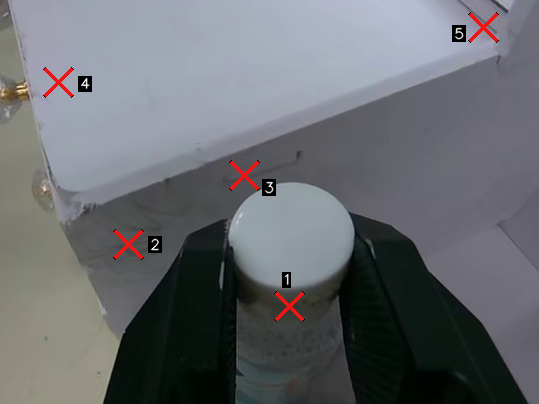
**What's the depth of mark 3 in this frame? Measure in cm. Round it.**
Mark 3 has a depth from the camera of 11 cm.

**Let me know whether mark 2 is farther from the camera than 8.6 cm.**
Yes.

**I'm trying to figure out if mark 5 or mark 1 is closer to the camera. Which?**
Of mark 5 and mark 1, the shallower in depth is mark 1.

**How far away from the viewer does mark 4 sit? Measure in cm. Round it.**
Looking through the camera, mark 4 is about 12 cm away.

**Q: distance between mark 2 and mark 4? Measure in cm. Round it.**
distance from mark 2 to mark 4 is roughly 5 cm

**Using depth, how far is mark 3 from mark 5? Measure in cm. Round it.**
Taking depth into account, mark 3 and mark 5 are 8 cm apart.

